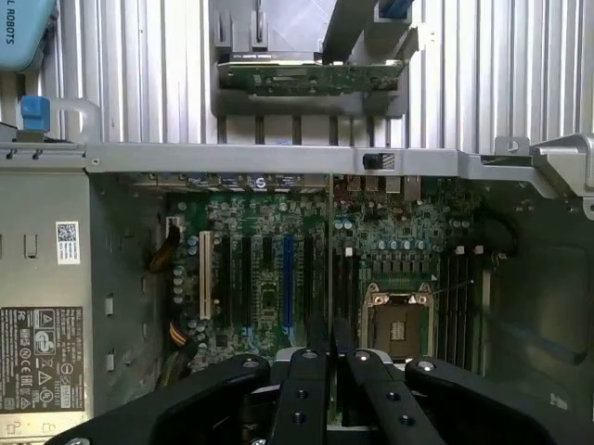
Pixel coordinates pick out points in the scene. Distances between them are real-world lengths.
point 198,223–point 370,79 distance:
21.4 cm.
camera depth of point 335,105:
38.2 cm.
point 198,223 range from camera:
36.6 cm.
